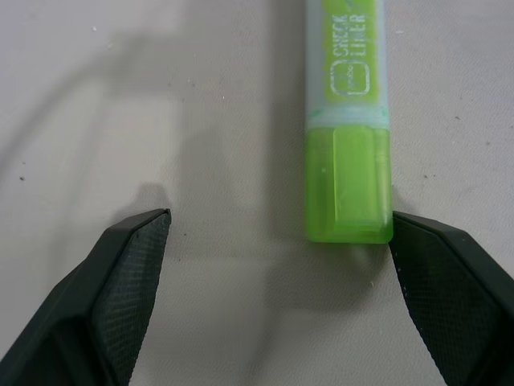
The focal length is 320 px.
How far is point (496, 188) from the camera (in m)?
0.104
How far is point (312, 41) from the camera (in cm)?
9.7
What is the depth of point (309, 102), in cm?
9.5
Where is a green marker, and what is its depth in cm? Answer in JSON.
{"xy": [348, 193], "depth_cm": 8.8}
